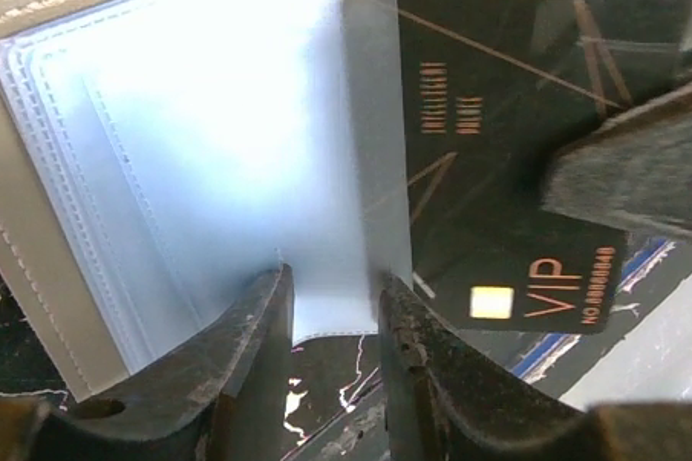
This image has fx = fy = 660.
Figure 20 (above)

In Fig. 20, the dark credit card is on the right.
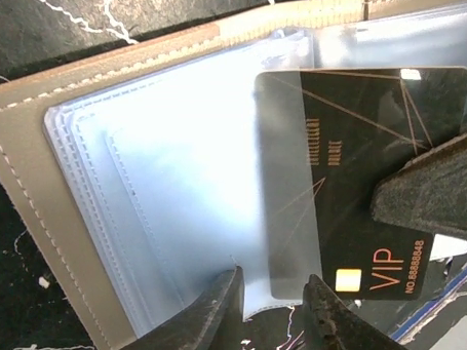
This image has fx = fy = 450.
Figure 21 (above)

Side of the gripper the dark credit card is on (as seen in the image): right
